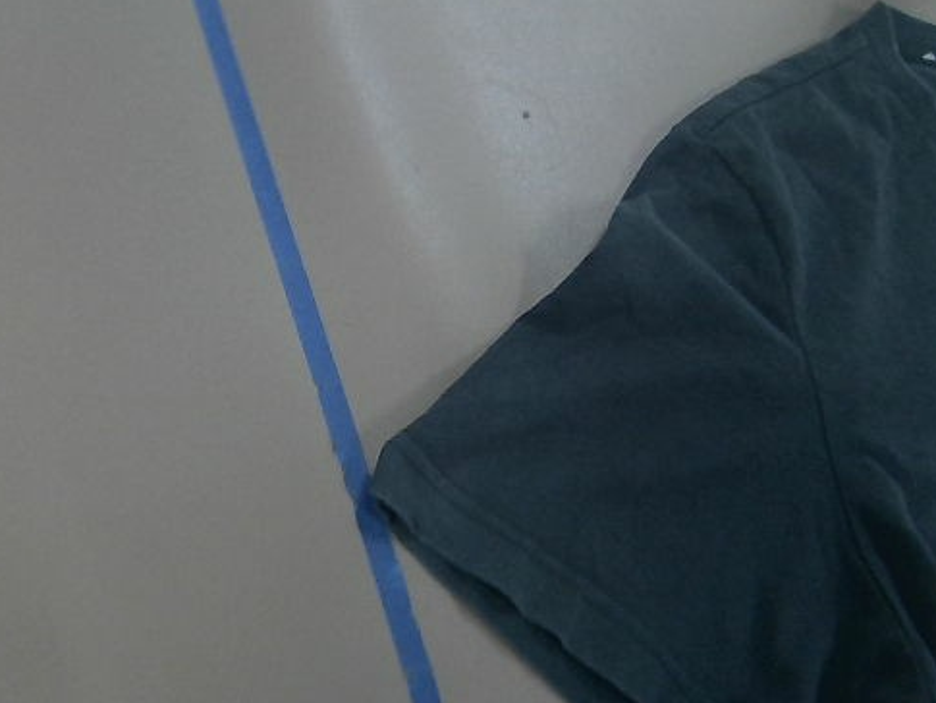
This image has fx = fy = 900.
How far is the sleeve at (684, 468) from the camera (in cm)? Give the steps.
Real size ≈ 19.4 cm
Edge pixels: (525, 312), (898, 677)
Size in the image = sqrt((898 - 525)^2 + (677 - 312)^2) = 522 px
Distance from the camera = focal length * real size / size in the image = 900 * 19.4 / 522 = 33.4 cm
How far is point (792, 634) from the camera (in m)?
0.34
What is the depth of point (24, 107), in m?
0.34
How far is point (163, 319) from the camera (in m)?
0.33
